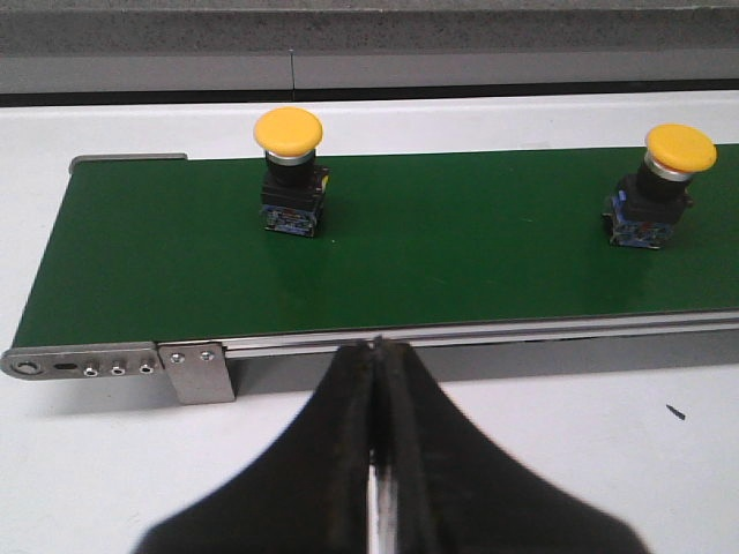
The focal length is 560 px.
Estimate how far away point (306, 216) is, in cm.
35.2
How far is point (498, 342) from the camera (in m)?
0.35
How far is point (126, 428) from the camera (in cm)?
35.1
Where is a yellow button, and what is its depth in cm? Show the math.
Position in the image: (289, 132)
Opposite edges: (254, 131), (321, 131)
Size in the image = 321 - 254 = 67 px
Real size: about 3.8 cm
Distance from the camera = focal length * real size / size in the image = 560 * 3.8 / 67 = 31.8 cm
